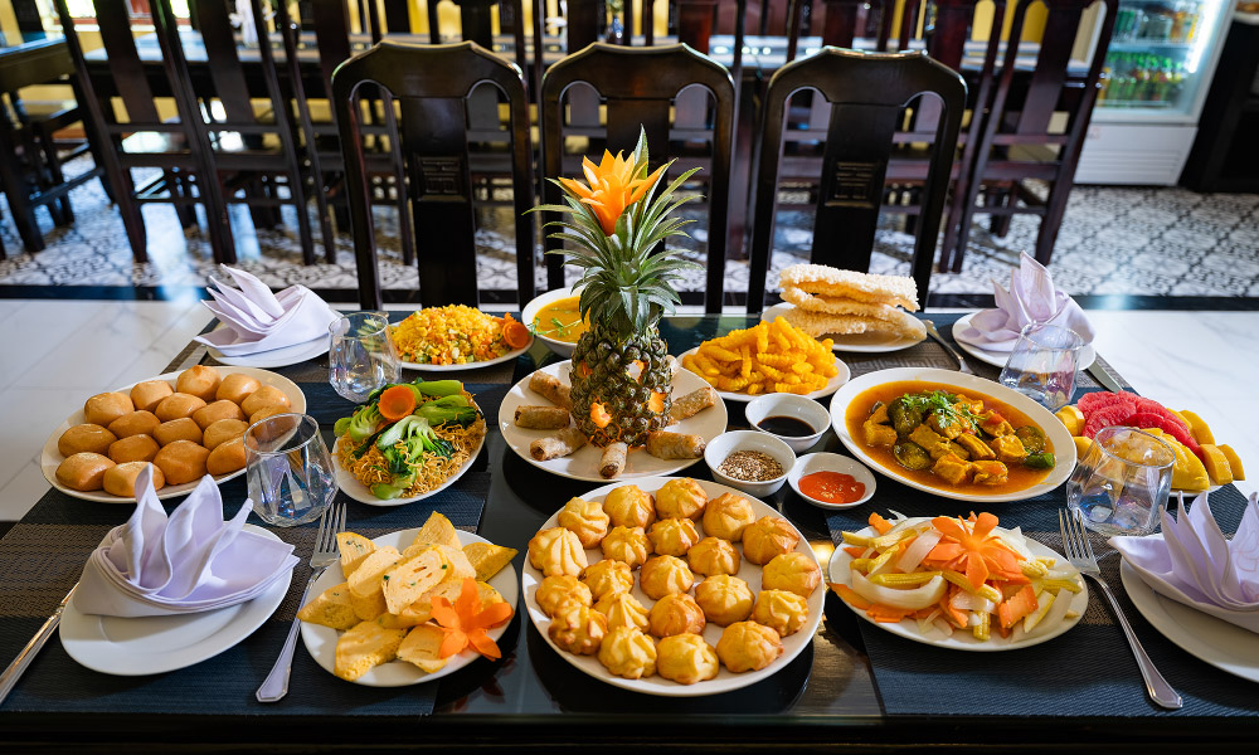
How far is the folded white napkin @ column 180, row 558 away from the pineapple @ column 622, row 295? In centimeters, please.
48.1 cm
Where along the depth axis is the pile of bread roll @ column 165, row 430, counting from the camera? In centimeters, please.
105.3 cm
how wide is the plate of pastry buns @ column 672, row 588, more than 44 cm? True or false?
False
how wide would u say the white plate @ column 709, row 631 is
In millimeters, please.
250 mm
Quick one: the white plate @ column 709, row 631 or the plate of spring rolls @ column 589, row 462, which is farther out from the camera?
The plate of spring rolls
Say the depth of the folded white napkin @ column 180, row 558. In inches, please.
34.2 in
